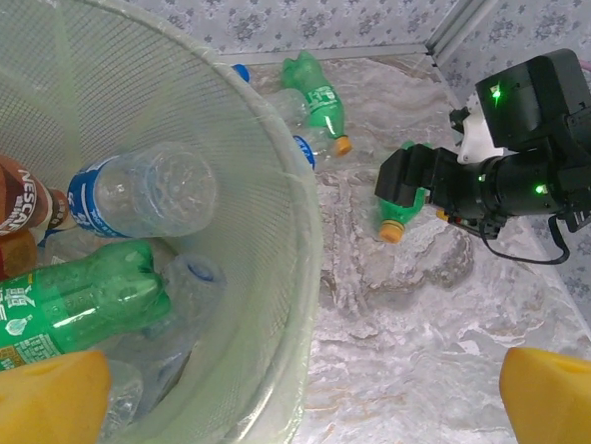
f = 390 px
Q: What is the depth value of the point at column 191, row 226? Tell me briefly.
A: 26.3 centimetres from the camera.
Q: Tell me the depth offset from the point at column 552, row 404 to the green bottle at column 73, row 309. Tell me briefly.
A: Close to 16.3 centimetres.
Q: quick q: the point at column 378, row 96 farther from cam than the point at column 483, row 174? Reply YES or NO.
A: YES
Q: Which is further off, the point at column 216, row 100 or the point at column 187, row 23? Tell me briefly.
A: Probably the point at column 187, row 23.
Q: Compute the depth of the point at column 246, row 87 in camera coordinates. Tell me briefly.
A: The point at column 246, row 87 sits about 21.7 centimetres away.
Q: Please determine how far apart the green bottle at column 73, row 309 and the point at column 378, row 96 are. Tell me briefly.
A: It's about 58.0 centimetres.
